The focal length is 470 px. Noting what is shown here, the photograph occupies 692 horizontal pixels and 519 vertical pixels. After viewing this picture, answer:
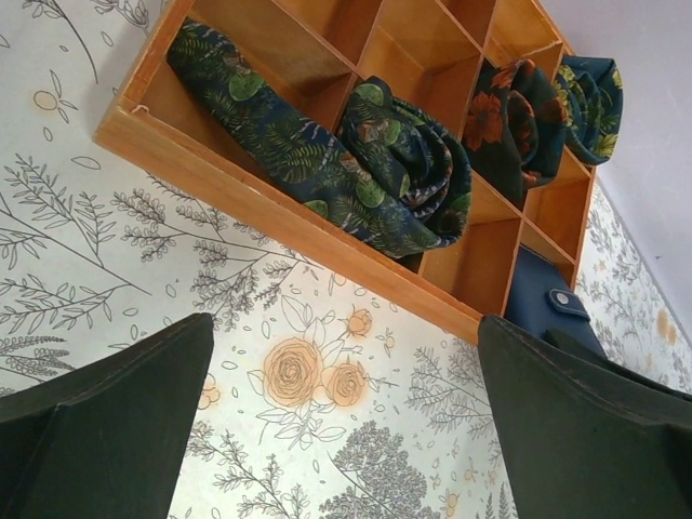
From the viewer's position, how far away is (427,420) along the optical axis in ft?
1.094

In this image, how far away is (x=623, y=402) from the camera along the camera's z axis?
78mm

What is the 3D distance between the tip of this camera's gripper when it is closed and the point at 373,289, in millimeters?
148

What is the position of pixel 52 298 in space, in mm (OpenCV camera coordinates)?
(-125, 17, 198)

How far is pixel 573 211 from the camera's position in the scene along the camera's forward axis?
0.401m

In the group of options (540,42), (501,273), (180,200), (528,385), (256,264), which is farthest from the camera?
(540,42)

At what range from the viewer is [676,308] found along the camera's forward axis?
656mm

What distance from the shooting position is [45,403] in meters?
0.077

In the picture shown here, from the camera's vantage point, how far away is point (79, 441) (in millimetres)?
77

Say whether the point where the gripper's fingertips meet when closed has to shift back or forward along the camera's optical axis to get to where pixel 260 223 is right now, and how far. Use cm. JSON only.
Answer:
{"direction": "forward", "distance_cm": 9.4}

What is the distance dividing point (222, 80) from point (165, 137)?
60mm

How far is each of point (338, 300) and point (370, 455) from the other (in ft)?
0.343

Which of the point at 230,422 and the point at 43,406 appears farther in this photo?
the point at 230,422

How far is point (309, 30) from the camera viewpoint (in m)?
0.233

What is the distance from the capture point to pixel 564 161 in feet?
1.264

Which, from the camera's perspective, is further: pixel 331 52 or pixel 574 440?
pixel 331 52

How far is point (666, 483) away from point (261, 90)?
0.712 ft

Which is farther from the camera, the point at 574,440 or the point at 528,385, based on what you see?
the point at 528,385

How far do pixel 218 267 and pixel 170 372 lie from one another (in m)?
0.133

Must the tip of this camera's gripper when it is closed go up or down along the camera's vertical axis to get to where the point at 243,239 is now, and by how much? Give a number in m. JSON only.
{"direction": "up", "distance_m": 0.031}

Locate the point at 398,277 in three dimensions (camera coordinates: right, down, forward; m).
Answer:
(0.029, 0.010, 0.253)

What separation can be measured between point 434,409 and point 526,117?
219 mm

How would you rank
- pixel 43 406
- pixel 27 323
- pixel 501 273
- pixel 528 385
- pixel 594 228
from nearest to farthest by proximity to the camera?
pixel 43 406 → pixel 528 385 → pixel 27 323 → pixel 501 273 → pixel 594 228

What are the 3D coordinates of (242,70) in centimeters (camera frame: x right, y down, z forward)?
(-5.1, -9.3, 22.9)

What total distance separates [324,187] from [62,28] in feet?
0.439

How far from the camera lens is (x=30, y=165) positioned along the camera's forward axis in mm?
196

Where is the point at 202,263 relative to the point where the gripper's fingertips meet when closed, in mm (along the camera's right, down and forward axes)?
(-73, -18, 89)
